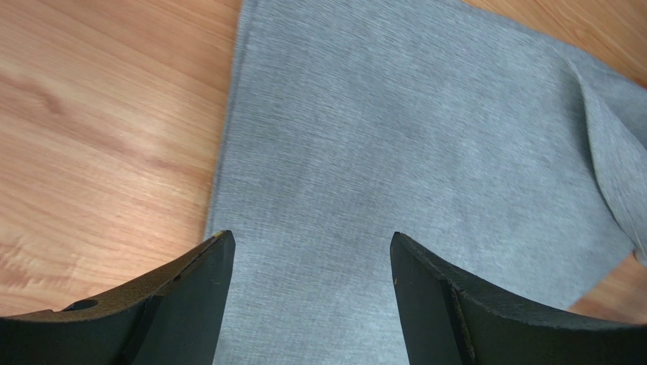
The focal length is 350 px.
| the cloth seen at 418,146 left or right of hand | Right. |
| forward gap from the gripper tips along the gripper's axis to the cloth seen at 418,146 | 3.6 inches. |
